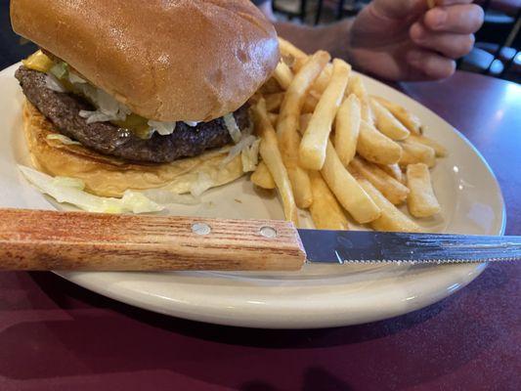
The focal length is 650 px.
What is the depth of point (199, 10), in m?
0.304
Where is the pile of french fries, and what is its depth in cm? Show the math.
Pixel: (341, 147)
Edge pixels: (265, 84), (423, 217)
Span in the image = √((423 - 265)² + (217 - 84)²) = 207 px
Physical span ≈ 11.0 cm
Distance from the camera = focal length · physical span / span in the image = 650 · 11.0 / 207 = 34.5 cm
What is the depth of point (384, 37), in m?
0.526
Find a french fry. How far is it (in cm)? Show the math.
Pixel: (292, 125)
Edge pixels: (296, 203), (310, 57)
Span in the image = √((310 - 296)² + (203 - 57)²) = 147 px
Physical span ≈ 8.0 cm
Distance from the camera = focal length · physical span / span in the image = 650 · 8.0 / 147 = 35.4 cm
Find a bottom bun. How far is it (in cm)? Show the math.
Pixel: (119, 169)
Edge pixels: (29, 148), (240, 175)
Span in the image = √((240 - 29)² + (175 - 148)²) = 213 px
Physical span ≈ 10.7 cm
Distance from the camera = focal length · physical span / span in the image = 650 · 10.7 / 213 = 32.7 cm
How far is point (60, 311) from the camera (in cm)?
27.0
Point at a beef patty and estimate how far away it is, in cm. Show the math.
Pixel: (117, 135)
Edge pixels: (25, 96), (231, 141)
Span in the image = √((231 - 25)² + (141 - 96)²) = 211 px
Physical span ≈ 10.5 cm
Distance from the camera = focal length · physical span / span in the image = 650 · 10.5 / 211 = 32.3 cm
